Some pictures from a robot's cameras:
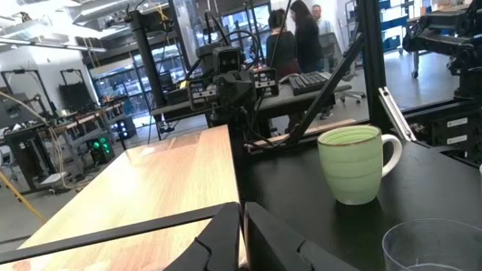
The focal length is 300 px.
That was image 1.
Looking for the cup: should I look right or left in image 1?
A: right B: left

A

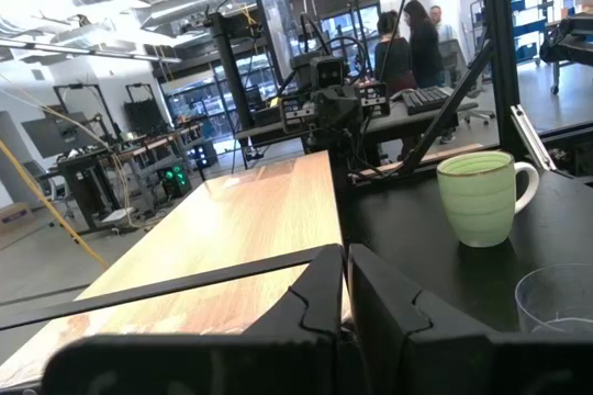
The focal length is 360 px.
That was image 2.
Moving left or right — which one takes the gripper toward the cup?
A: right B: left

A

